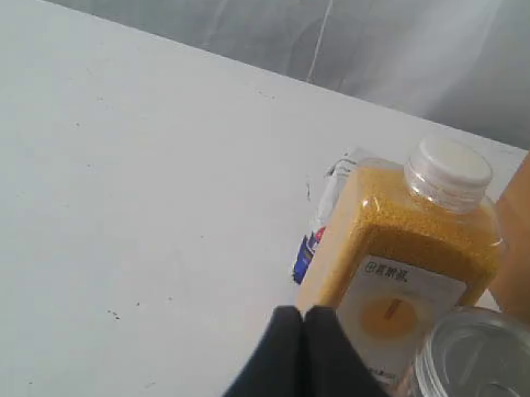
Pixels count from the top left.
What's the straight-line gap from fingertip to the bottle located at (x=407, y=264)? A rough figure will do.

Around 0.16 m, I'd say.

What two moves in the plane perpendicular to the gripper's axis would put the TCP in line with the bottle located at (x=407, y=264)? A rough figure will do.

It's 0.05 m to the right and 0.05 m down.

